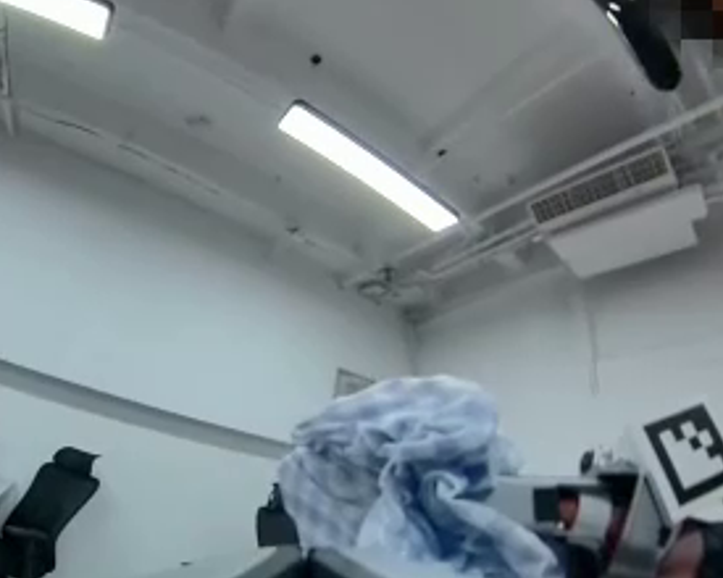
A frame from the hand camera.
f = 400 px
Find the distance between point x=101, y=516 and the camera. approximately 198.1 cm
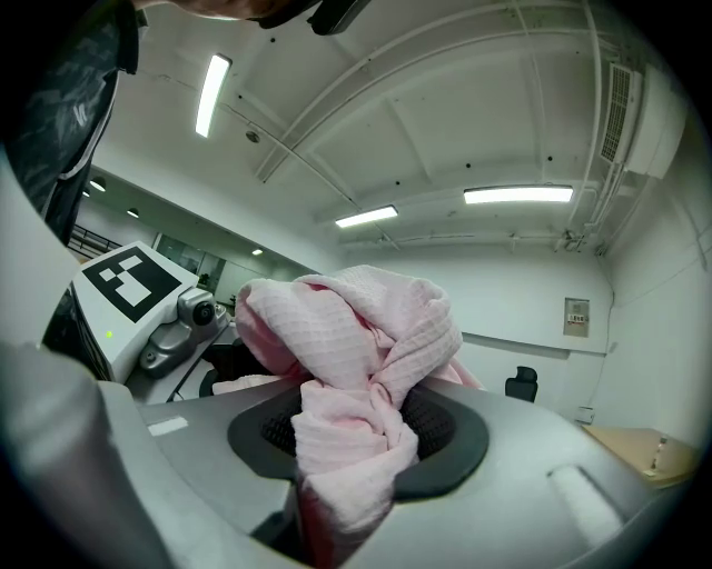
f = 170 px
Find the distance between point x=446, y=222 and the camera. approximately 270.7 cm
